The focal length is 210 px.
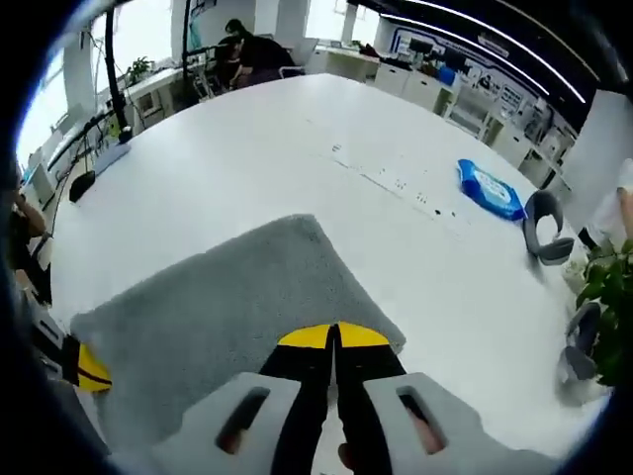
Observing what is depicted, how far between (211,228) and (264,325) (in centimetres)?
13.3

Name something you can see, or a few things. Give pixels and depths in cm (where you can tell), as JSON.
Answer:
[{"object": "blue wipes pack", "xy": [490, 188], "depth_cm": 32.4}, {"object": "plant", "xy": [608, 287]}, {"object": "person", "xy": [247, 45]}, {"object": "towel", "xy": [227, 307], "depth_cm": 15.9}]

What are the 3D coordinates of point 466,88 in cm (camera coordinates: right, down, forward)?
(153.2, -158.1, 152.7)

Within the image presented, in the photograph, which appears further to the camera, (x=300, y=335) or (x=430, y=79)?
(x=430, y=79)

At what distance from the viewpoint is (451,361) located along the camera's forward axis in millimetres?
158

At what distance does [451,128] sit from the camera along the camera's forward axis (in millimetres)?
585

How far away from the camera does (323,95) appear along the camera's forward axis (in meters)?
0.550

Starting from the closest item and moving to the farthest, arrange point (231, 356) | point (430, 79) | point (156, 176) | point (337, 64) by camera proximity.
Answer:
point (231, 356) → point (156, 176) → point (430, 79) → point (337, 64)

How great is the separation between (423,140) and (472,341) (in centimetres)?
45.5

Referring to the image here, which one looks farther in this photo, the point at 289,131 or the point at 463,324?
the point at 289,131

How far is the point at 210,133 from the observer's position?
0.350 m

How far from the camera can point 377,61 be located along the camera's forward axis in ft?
6.504

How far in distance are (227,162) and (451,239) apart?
1.166 ft

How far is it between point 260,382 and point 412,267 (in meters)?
0.208

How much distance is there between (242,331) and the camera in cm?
14.9

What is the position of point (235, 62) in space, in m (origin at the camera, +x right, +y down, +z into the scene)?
(-0.930, -1.704, 1.450)

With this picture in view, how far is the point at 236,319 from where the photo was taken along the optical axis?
0.154 m

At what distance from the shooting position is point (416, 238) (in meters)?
0.250
